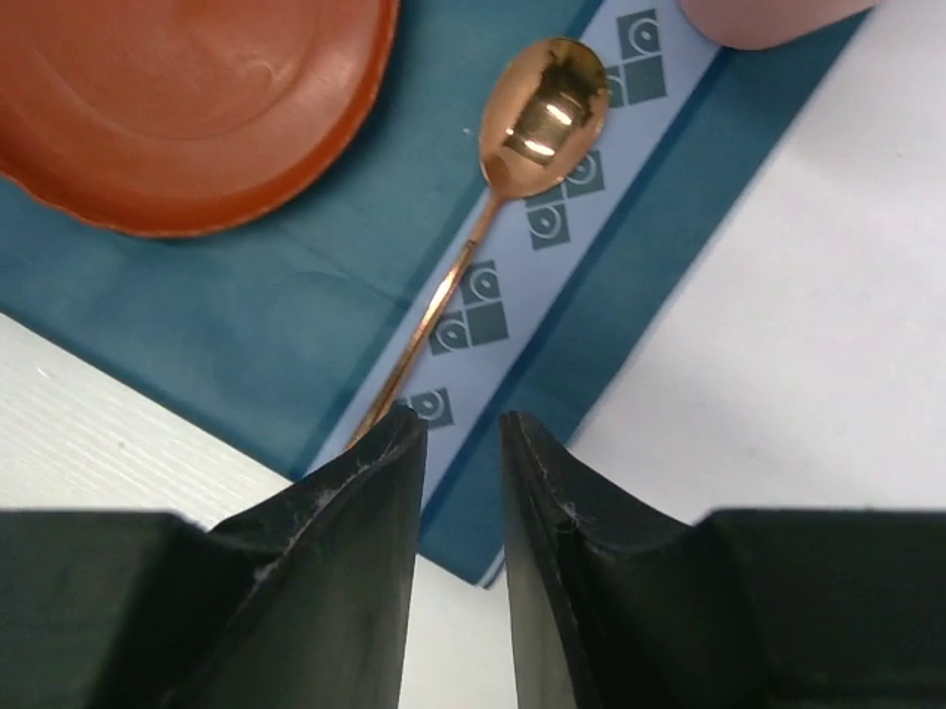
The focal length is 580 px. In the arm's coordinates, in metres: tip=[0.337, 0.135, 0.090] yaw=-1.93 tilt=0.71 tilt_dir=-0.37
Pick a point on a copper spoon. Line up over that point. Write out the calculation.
Copper spoon: pixel (540, 120)
Where the gripper would land: (461, 367)
Gap right in the image ≈ 0.026 m
Gap up in the image ≈ 0.088 m
Image right, in the arm's axes = (cos(yaw), sin(yaw)) = (cos(-1.93), sin(-1.93)) = (-0.352, -0.936)
Image up, in the arm's axes = (-sin(yaw), cos(yaw)) = (0.936, -0.352)
Move = gap right × image right + gap up × image up = 0.026 × (-0.352, -0.936) + 0.088 × (0.936, -0.352) = (0.073, -0.055) m
Goal = tip + move = (0.337, 0.135) + (0.073, -0.055) = (0.410, 0.080) m
Length of the move = √(0.073² + (-0.055)²) = 0.091 m
Lined up before the move (within 0.02 m)? 0.091 ≥ 0.02, so no
